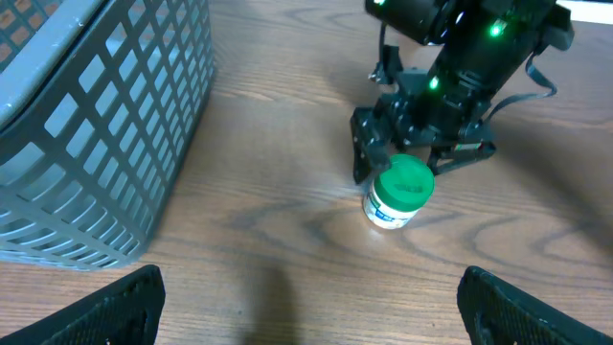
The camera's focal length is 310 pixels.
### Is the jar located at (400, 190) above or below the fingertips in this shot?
above

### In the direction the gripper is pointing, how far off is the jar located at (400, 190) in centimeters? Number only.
22.1

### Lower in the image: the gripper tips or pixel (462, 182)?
the gripper tips

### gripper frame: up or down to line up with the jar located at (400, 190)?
down

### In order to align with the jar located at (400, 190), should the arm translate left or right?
right

